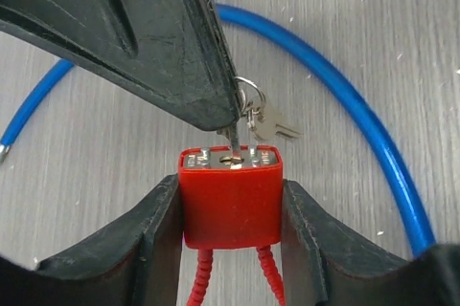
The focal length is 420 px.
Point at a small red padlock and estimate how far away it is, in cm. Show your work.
Position in the image: (230, 190)
Edge pixels: (230, 150), (232, 248)
Size in pixels = √((232 - 230)² + (248 - 150)²) = 98 px
Actual size ≈ 3.3 cm
Distance = focal length × actual size / size in pixels = 420 × 3.3 / 98 = 14.1 cm
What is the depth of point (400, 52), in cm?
23.5
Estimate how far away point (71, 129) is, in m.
0.394
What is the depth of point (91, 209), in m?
0.356
